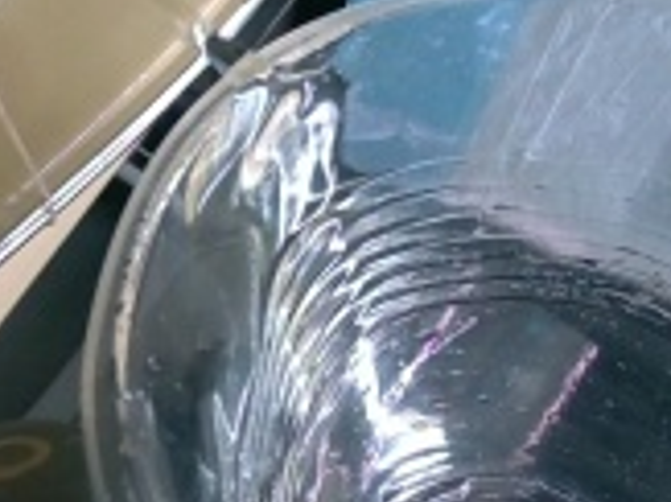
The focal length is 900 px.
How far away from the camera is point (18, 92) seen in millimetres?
115

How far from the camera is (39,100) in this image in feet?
0.38

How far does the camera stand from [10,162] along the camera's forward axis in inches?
4.42

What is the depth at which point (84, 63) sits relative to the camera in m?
0.12

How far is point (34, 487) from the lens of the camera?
71mm

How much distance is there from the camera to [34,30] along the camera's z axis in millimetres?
117
